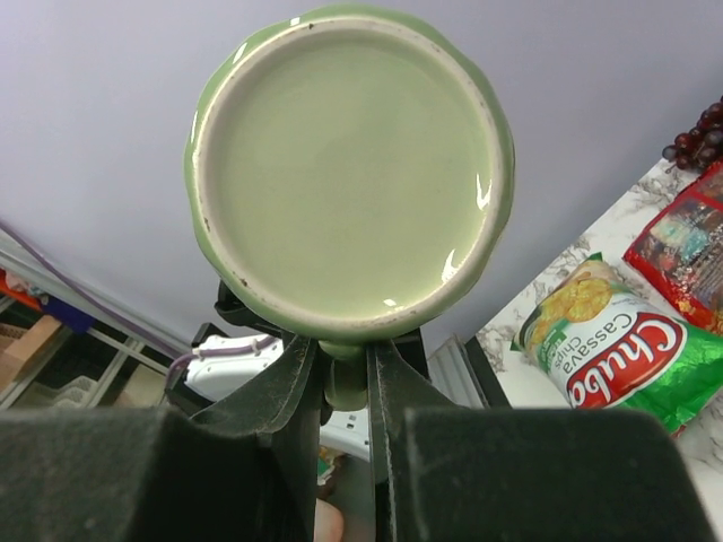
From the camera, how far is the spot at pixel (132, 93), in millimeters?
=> 592 millimeters.
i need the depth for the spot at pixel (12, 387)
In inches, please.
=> 88.8 inches.
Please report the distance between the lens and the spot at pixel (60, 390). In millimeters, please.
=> 2438 millimeters.
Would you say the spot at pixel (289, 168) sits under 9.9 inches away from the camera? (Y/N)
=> Y.
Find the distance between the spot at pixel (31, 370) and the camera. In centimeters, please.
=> 235.0 centimeters.
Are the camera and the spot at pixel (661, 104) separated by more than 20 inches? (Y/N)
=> Y.
